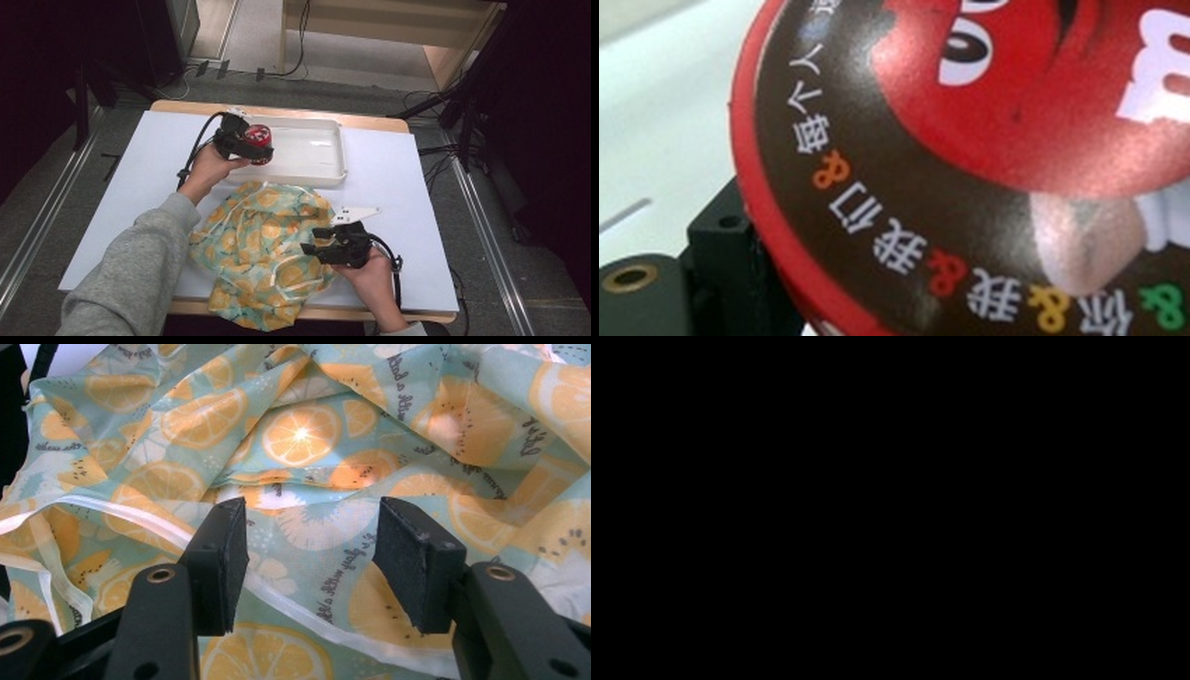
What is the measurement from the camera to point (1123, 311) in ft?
0.189

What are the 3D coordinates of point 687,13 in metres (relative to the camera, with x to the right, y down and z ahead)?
(-0.079, -0.060, 0.219)

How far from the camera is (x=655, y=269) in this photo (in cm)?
8.3

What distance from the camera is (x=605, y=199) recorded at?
18.3cm

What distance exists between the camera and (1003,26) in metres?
0.078

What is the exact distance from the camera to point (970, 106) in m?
0.071

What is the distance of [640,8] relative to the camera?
213 mm

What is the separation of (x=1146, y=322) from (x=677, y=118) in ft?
0.582

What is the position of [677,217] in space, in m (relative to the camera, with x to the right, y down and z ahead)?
(-0.068, 0.015, 0.182)

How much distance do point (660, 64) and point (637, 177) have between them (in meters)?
0.046

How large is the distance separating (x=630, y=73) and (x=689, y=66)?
2.0 cm

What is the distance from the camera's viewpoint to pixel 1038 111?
7.0cm

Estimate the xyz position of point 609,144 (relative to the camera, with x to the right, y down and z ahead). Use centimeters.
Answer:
(-9.3, -0.8, 19.2)

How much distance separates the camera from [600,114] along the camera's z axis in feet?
0.646

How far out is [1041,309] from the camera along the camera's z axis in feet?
0.192
